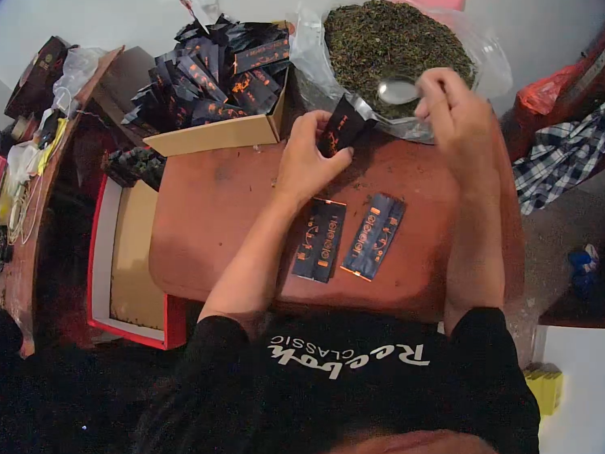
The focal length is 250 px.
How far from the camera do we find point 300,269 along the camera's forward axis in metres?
0.374

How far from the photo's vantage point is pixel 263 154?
1.460ft

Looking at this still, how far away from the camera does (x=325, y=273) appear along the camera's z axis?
0.371 metres

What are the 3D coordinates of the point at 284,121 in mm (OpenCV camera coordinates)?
(-34, -202, 447)

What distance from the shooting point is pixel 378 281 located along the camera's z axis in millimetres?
374

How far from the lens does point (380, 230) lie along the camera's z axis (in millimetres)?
375

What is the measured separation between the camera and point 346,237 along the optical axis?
39.2cm

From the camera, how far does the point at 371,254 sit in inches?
14.84

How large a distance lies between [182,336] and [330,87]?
54.7cm

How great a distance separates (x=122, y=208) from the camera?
66.8 centimetres

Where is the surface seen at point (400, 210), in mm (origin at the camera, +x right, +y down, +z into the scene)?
(159, -26, 381)

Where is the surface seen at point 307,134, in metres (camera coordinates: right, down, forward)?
(0.007, -0.126, 0.323)

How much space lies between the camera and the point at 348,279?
1.250ft
